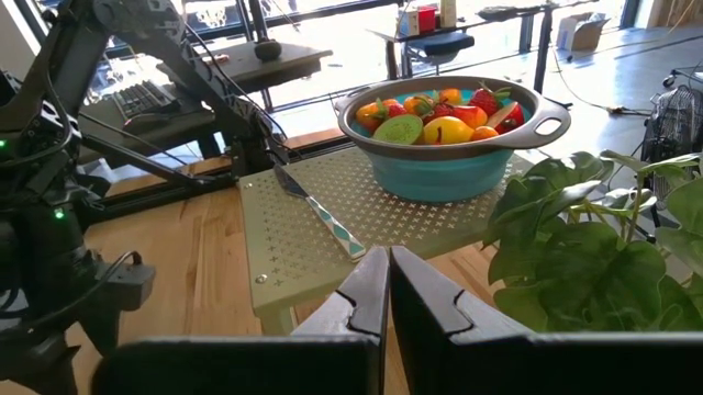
The estimated width of the bowl at 428,173 is 17 centimeters.
Measured in 3D, the distance from the knife at 353,246 to the fruit at 506,120 is 18 centimeters.
